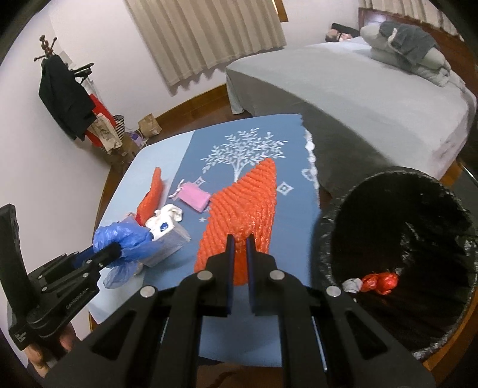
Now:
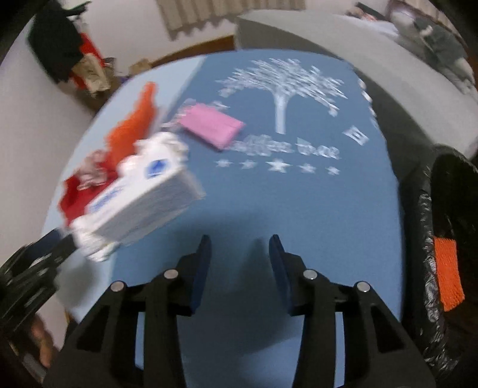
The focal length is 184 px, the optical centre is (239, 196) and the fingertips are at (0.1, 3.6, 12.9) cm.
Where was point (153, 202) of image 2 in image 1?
[164, 242]
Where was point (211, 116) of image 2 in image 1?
[195, 192]
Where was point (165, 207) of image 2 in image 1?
[169, 245]
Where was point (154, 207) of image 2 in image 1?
[164, 245]
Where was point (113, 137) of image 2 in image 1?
[140, 208]
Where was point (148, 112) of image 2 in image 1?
[159, 189]
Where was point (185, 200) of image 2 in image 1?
[181, 241]
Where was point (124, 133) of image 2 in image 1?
[146, 205]
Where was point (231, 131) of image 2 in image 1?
[205, 201]
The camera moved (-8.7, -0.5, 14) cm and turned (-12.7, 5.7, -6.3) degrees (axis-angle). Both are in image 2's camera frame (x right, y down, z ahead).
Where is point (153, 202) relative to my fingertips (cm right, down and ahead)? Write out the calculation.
Same point in image 1: (164, 242)
Lens distortion: too large to triangulate
Depth by eye ≈ 14.0 cm
Right of the camera ≈ -7.2 cm
Down from the camera ≈ 0.5 cm
From the fingertips = (right, down, depth) - fingertips = (-7.2, 0.5, 14.0) - (0.1, 3.6, 12.9) = (-7.3, -3.1, 1.1) cm
Would closing now pinch that exact spot? no
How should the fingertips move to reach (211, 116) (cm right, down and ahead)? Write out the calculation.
Same point in image 1: (195, 192)
Lens distortion: small
With the camera's turn undone = (195, 192) rotated by (12.7, -5.7, 6.3) degrees = (176, 143)
Parallax in x = 176 - 211 = -35 px
Pixels from centre = 176 - 239 = -63 px
Depth = (focal length · move right - pixels from centre · move ahead) / parallax = (184 · (-8.7) - (-63) · 14) / (-35) = (-1600.8 - (-882)) / (-35) = -718.8 / (-35) = 20.5 cm
Right of the camera ≈ -3.4 cm
Down from the camera ≈ -9.5 cm
From the fingertips = (right, down, depth) - fingertips = (-3.4, -9.5, 20.5) - (0.1, 3.6, 12.9) = (-3.5, -13.1, 7.6) cm
Would closing now pinch that exact spot? no
